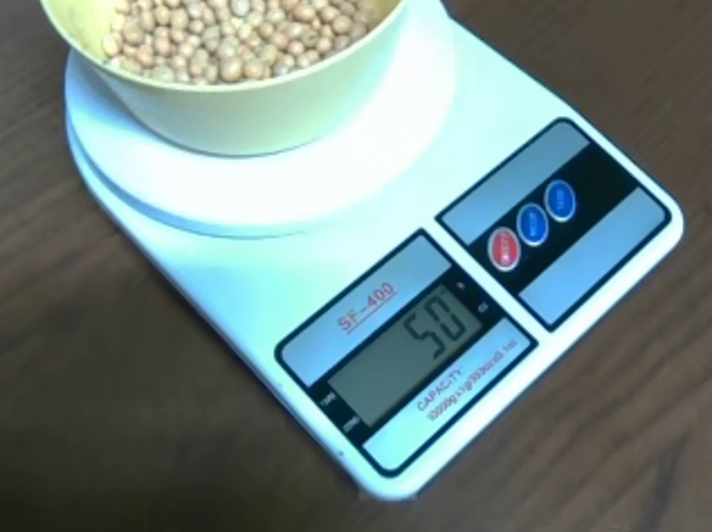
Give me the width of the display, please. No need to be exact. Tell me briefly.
Something like 2 cm.
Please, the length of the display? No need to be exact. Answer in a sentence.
My estimate is 5 cm.
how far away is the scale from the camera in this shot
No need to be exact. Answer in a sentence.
It's 24 cm away.
